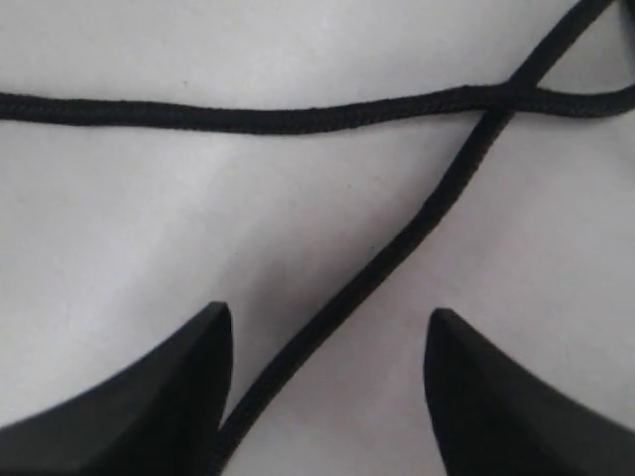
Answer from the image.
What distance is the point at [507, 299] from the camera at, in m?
0.143 m

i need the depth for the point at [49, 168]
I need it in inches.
5.5 in

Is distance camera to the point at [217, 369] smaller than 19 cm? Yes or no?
yes

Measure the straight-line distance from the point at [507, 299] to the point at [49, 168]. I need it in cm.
13.6 cm

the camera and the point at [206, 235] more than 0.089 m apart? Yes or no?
yes

